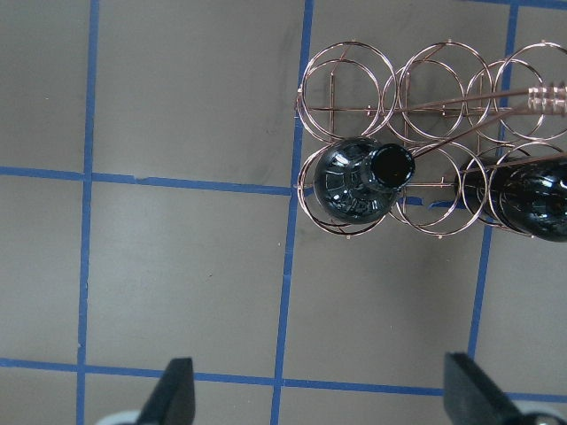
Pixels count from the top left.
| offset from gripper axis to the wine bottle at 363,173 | 35 millimeters to the right, 74 millimeters up |
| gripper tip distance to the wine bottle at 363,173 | 125 millimeters |
